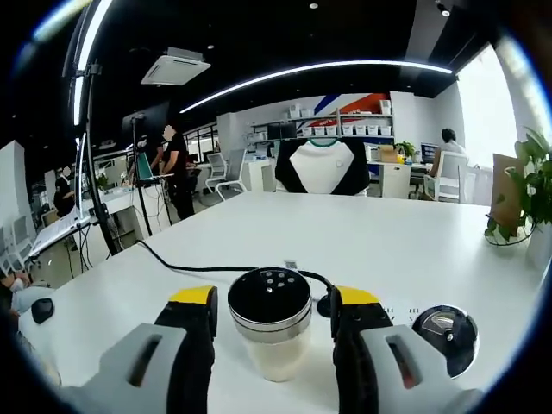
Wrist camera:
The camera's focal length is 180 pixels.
From the camera, the surface at column 273, row 161 is more distant than the perforated-lid shaker at column 269, row 322 by 3651 mm.
From the viewpoint of this photo, the surface at column 250, row 319 is 84 mm away.
The surface at column 389, row 99 sits 3328 mm from the camera.
The picture puts the surface at column 190, row 285 at a depth of 272 mm.
